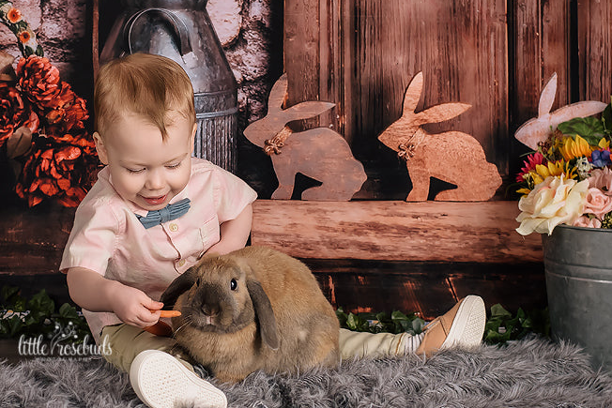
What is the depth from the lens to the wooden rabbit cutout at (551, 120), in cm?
246.3
